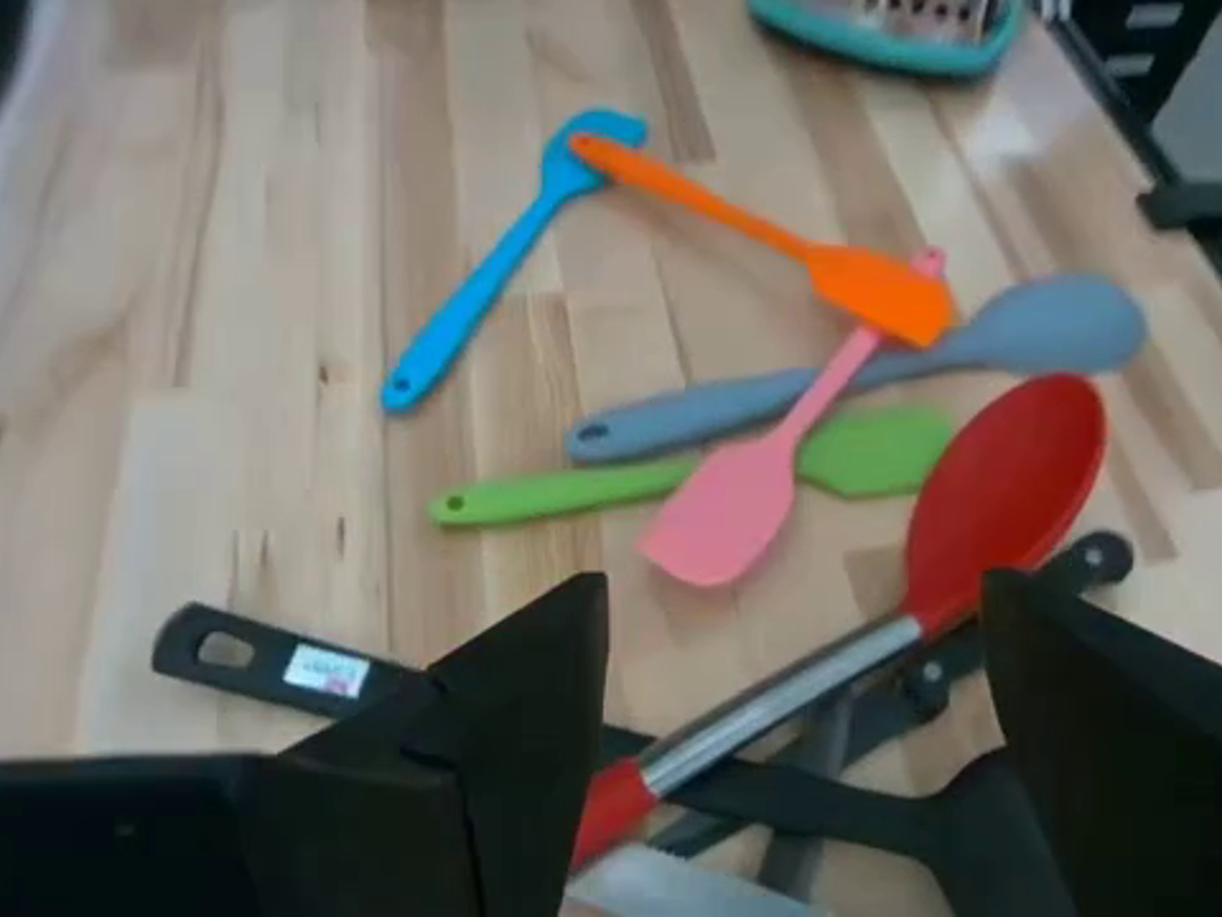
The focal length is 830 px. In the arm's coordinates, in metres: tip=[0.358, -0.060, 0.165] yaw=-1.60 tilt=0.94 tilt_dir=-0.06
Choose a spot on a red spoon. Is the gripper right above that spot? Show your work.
Red spoon: pixel (994, 500)
Spot straight below the gripper: (736, 844)
Gap right in the picture ≈ 0.095 m
Gap up in the picture ≈ 0.115 m
Picture right, in the arm's axes = (cos(yaw), sin(yaw)) = (cos(-1.60), sin(-1.60)) = (-0.029, -1.000)
Picture up, in the arm's axes = (-sin(yaw), cos(yaw)) = (1.000, -0.029)
Move = gap right × picture right + gap up × picture up = 0.095 × (-0.029, -1.000) + 0.115 × (1.000, -0.029) = (0.112, -0.098) m
Target = tip + move = (0.358, -0.060) + (0.112, -0.098) = (0.470, -0.158) m
Distance to move = √(0.112² + (-0.098)²) = 0.149 m
Lined up (within 0.02 m)? 0.149 ≥ 0.02, so no
